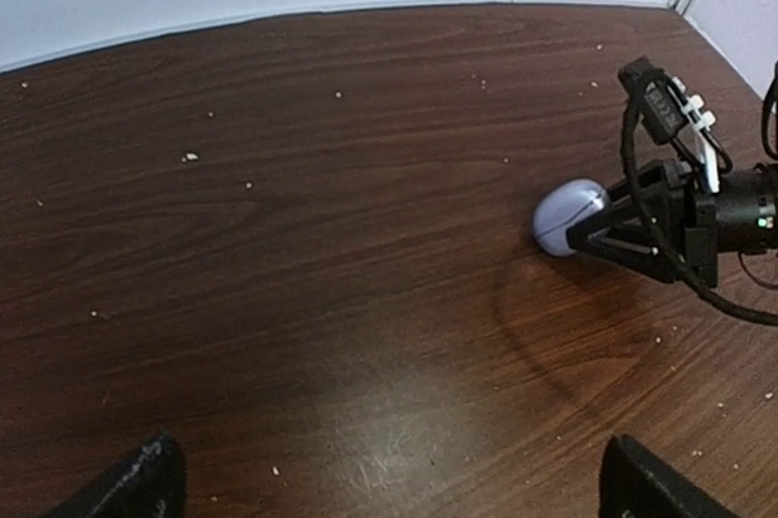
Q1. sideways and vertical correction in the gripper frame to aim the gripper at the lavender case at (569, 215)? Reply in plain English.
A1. Move 5.0 inches right and 2.3 inches down.

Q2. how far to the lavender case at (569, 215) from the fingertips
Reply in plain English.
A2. The lavender case is 11.3 inches away.

